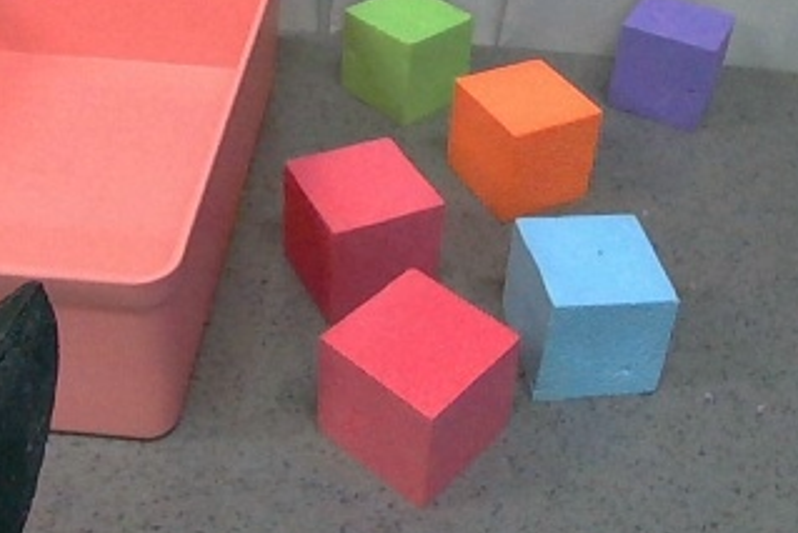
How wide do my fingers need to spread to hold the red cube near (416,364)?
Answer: 8.5 cm.
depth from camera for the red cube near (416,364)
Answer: 39.5 cm.
